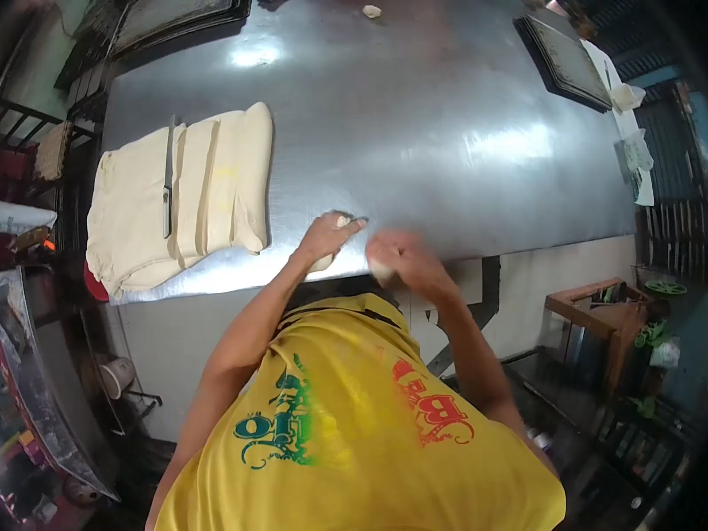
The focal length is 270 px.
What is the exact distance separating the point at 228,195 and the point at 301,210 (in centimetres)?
16.1

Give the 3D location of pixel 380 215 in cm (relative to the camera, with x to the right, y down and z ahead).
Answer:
(5.8, -11.0, 58.8)

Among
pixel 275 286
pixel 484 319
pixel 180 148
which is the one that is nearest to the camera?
pixel 275 286

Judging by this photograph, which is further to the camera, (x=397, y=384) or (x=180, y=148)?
(x=180, y=148)

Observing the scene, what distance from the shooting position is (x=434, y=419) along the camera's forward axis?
19.8 centimetres

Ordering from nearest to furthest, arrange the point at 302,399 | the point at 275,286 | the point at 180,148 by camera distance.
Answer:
the point at 302,399 → the point at 275,286 → the point at 180,148

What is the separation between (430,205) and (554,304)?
4.883ft

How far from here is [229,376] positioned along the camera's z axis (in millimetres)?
304

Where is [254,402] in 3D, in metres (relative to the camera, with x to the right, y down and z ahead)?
(-0.096, 0.136, 0.230)

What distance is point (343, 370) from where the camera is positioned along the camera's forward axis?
27.9 cm

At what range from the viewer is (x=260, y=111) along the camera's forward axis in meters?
0.50

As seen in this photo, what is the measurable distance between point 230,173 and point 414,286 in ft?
1.45

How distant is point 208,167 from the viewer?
0.50m

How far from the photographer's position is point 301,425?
19.9 cm

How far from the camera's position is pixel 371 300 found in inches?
22.06

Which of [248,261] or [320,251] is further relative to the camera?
[248,261]

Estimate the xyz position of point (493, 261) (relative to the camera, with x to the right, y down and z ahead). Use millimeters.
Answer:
(880, -28, 1545)

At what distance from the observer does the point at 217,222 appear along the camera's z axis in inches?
20.28

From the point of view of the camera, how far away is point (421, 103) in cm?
58.6

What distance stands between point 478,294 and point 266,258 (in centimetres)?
139.7

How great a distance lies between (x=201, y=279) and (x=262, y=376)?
1.207 ft

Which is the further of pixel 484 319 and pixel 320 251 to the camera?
pixel 484 319

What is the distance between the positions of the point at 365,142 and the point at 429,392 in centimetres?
53.3
